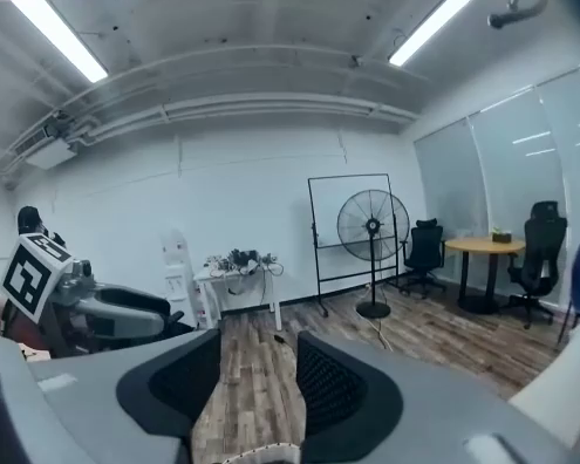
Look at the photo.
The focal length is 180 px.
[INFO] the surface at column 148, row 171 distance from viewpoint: 1.95 meters
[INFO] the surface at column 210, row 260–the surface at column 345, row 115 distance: 3.09 meters
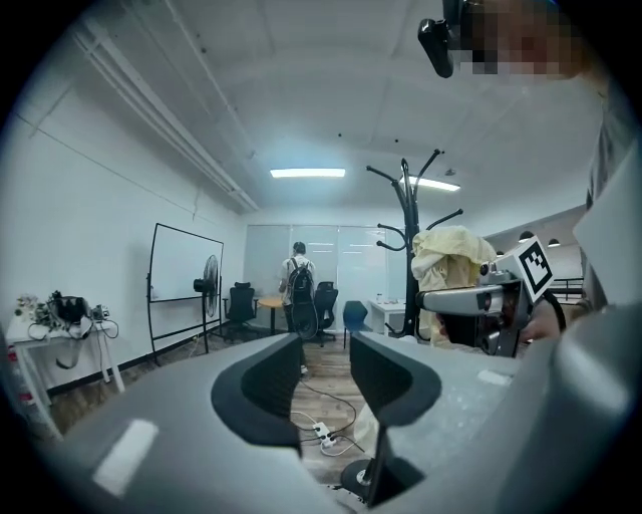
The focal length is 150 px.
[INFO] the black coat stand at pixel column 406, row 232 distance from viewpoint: 0.50 meters
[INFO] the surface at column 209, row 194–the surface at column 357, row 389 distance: 3.71 meters
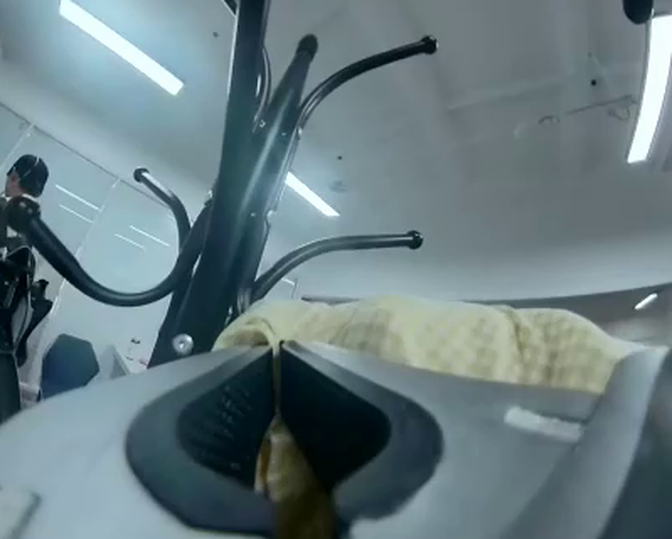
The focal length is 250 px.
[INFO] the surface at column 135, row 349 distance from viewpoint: 1.79 meters
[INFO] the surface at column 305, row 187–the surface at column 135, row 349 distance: 2.23 meters
